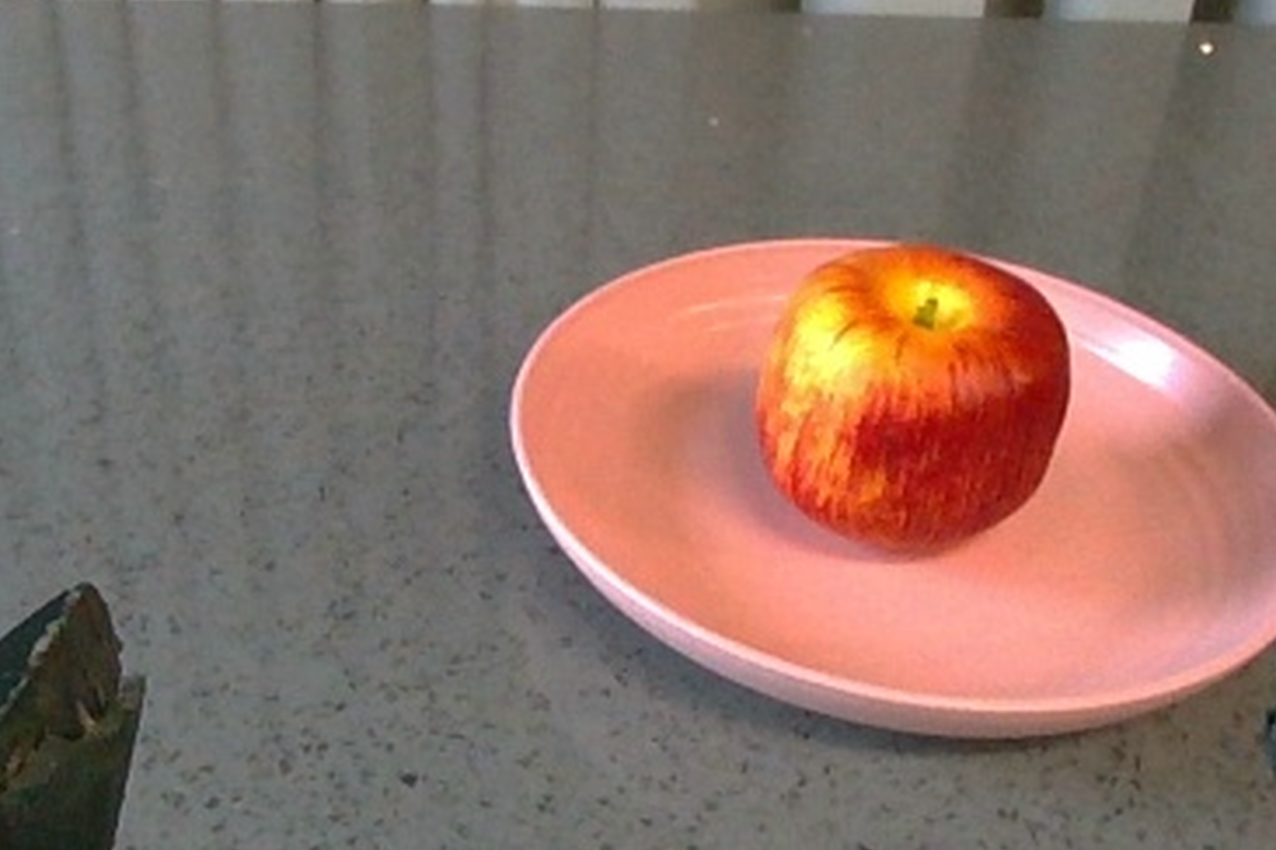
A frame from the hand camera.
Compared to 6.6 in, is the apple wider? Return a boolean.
false
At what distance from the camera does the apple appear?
Close to 11.9 in.
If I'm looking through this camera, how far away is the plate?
Depth: 14.6 in.
